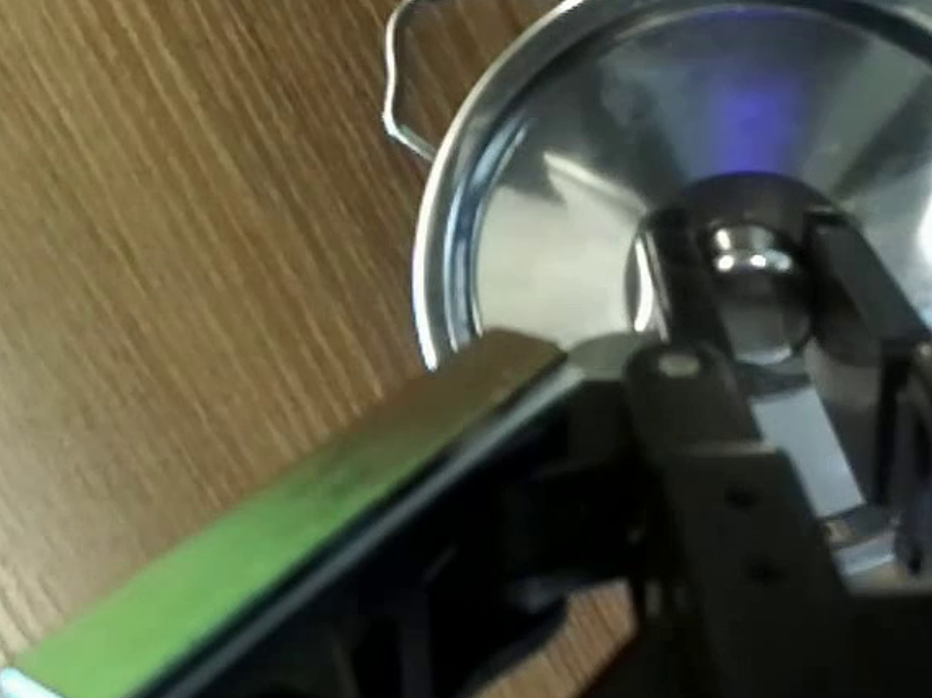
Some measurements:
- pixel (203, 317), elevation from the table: 0.0 in
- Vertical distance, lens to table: 8.8 in
